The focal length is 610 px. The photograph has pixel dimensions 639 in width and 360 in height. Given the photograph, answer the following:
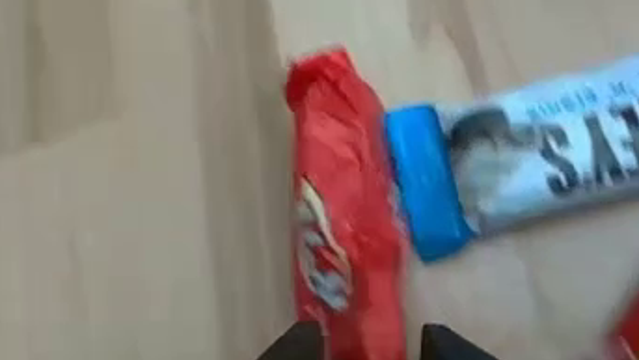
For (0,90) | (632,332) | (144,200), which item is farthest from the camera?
(0,90)

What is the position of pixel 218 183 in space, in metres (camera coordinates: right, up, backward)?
(-0.025, -0.001, -0.149)

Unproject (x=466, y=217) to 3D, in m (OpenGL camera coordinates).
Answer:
(0.030, -0.008, -0.123)

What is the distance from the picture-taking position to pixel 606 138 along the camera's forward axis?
113mm

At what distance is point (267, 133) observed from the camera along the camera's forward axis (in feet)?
0.492

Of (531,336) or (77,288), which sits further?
(77,288)

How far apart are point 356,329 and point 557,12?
0.086m

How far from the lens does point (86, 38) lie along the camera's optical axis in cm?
17.6

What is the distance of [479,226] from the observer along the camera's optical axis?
0.403ft

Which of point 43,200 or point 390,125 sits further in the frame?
point 43,200

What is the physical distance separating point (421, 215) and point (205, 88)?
6.8 centimetres

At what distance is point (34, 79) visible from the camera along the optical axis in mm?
177

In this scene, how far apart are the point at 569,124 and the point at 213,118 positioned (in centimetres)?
8.5

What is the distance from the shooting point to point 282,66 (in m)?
0.155

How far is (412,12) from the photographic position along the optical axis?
0.489 feet

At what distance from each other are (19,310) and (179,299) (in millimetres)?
47

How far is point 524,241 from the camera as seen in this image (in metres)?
0.125

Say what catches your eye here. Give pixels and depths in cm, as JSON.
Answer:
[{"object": "red bar", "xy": [345, 276], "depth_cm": 11.3}]
